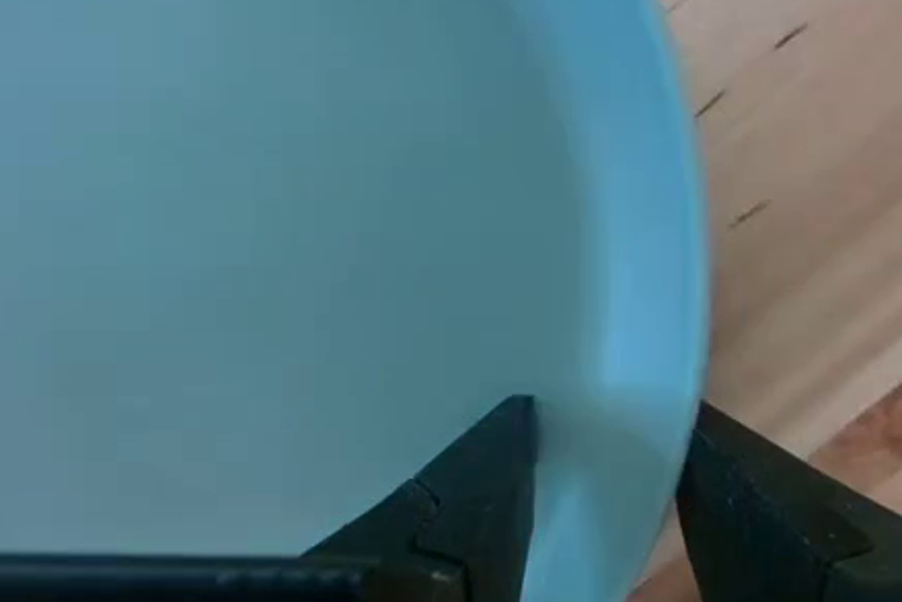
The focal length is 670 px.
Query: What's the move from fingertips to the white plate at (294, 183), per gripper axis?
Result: Left: 4.7 centimeters; up: 4.0 centimeters; forward: 0.0 centimeters.
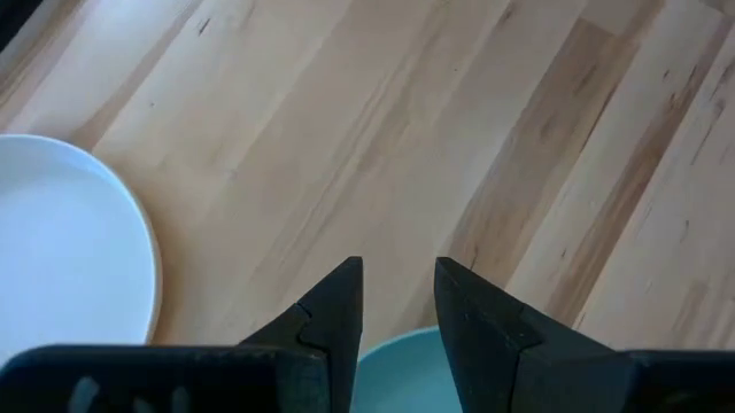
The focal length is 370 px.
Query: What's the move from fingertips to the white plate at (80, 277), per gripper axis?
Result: Left: 18.7 centimeters; down: 6.0 centimeters; forward: 10.0 centimeters.
